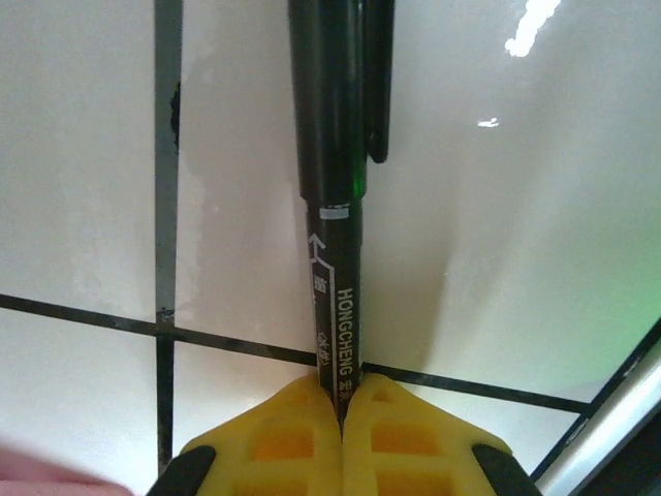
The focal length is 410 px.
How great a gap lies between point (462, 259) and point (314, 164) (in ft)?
0.115

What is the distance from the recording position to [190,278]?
3.11 inches

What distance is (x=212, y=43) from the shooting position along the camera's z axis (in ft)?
0.192

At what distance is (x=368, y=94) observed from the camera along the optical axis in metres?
0.058

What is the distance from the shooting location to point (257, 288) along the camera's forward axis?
0.080 m

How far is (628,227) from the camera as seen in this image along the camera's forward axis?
0.234 ft

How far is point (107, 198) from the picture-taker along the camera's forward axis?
0.233ft

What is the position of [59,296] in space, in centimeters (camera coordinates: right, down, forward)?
(-5.5, 0.9, 8.3)

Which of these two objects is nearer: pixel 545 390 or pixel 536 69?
pixel 536 69

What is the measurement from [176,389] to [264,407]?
30 mm

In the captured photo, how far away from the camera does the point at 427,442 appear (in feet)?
0.226

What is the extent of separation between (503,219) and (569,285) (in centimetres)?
2.1

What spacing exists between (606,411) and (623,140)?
0.065 metres

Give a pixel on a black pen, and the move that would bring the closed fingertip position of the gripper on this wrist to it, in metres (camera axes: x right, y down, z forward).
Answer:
(336, 196), offset (-0.001, -0.042, -0.033)

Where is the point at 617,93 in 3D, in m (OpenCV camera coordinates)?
(0.043, -0.024, 0.060)

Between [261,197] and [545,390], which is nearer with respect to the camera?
[261,197]

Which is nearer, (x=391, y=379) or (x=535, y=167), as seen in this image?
(x=535, y=167)

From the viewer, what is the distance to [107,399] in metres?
0.098
